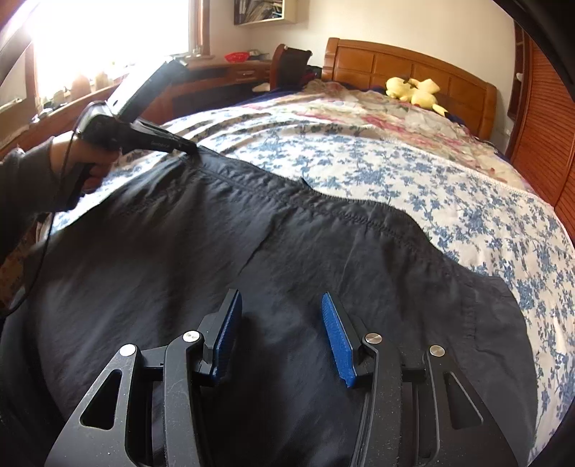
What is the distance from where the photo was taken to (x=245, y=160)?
1.320ft

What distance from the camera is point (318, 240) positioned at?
0.553 feet

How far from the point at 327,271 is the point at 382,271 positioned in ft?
0.133

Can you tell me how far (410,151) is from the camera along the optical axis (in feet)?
1.662

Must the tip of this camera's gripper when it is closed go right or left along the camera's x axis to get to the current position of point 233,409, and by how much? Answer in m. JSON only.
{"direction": "left", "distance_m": 0.023}

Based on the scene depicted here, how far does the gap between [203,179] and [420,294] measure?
24.5cm

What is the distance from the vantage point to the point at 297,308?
125mm

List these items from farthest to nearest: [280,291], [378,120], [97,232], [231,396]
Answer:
1. [378,120]
2. [97,232]
3. [280,291]
4. [231,396]

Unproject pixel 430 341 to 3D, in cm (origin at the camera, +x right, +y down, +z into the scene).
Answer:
(9.4, 6.5, 10.5)

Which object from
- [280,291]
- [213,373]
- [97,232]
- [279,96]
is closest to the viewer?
[213,373]

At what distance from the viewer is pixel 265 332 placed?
0.371ft

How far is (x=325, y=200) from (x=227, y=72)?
159.3cm

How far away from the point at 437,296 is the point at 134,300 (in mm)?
217

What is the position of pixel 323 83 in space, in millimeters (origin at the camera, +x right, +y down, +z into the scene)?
(300, -1098, 1276)

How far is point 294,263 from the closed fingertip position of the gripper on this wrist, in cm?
3.1

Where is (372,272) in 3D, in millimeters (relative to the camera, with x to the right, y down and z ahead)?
(63, 24, 143)

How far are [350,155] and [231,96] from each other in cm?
138.0

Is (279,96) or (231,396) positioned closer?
(231,396)

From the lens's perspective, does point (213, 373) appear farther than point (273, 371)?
No

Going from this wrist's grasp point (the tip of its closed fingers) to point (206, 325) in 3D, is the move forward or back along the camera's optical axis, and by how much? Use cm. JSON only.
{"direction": "back", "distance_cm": 4.6}

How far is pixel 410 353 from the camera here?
2.66 inches

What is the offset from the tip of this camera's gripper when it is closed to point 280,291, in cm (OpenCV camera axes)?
(-0.2, -0.3, 0.6)

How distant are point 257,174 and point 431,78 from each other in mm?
1774

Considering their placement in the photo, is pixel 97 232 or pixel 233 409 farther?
pixel 97 232

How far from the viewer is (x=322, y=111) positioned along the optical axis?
0.792 metres

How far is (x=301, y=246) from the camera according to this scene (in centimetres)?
16.5

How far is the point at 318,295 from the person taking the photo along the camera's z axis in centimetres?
13.2
